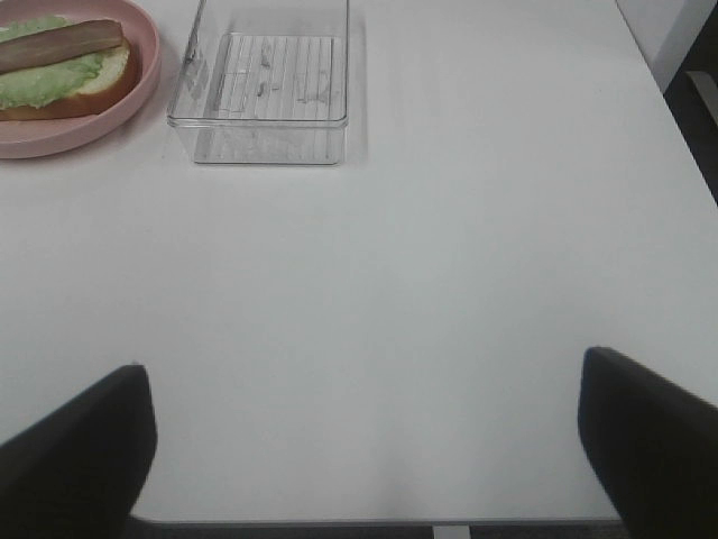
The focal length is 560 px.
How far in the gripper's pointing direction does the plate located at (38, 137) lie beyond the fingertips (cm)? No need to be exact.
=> 33cm
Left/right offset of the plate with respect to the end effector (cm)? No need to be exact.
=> left 23cm
